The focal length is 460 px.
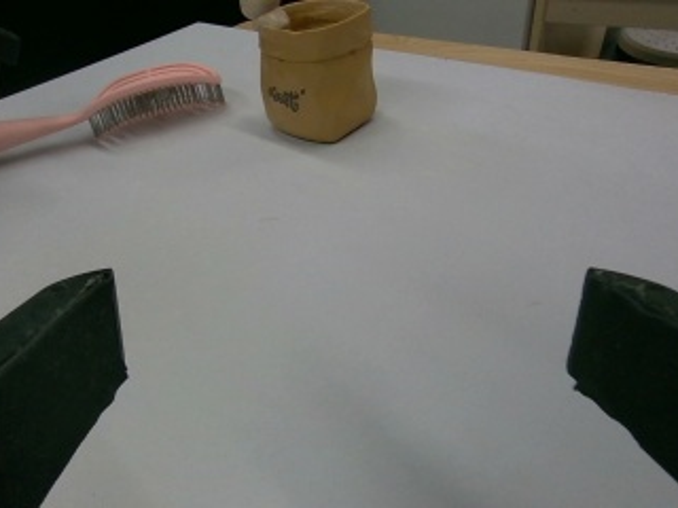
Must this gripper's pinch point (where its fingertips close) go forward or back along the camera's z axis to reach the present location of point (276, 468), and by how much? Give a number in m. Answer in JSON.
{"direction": "forward", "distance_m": 0.044}

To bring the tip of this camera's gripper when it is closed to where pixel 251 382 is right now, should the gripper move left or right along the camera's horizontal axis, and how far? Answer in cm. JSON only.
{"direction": "left", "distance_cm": 3.5}

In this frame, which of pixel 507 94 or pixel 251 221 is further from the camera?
pixel 507 94

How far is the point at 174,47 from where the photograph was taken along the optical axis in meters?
0.565

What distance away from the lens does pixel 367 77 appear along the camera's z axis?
314 mm

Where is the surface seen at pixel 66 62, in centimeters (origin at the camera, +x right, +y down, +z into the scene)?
(-71.9, -50.7, 115.4)

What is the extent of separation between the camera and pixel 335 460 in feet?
0.516

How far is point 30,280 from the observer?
9.75 inches

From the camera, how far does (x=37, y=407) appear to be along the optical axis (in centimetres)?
6.1

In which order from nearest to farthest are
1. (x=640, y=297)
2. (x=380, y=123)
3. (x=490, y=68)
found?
(x=640, y=297) → (x=380, y=123) → (x=490, y=68)

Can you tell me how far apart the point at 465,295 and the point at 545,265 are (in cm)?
4.1

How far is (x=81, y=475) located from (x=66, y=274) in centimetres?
12.7

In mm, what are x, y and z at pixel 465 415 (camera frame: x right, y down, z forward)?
(44, 57, 165)

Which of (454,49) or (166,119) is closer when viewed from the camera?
(166,119)

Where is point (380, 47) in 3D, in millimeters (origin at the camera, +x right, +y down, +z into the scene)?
(45, -229, 514)

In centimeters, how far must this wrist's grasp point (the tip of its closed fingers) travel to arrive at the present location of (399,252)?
12.4

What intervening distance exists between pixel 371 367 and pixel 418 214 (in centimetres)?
10.0

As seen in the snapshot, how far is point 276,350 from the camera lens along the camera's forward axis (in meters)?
0.195

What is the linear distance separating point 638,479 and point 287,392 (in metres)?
0.116

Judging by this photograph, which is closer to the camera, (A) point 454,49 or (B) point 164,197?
(B) point 164,197

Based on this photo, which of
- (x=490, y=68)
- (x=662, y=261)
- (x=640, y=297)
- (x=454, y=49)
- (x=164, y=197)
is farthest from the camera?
(x=454, y=49)

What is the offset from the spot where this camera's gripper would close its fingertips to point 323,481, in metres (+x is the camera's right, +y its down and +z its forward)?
(-0.005, 0.069, 0.040)

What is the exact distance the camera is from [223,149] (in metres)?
0.339

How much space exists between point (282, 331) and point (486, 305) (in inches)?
3.47

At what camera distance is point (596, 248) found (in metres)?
0.221

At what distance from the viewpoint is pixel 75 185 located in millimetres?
325

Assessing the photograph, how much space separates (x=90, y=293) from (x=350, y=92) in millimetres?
266
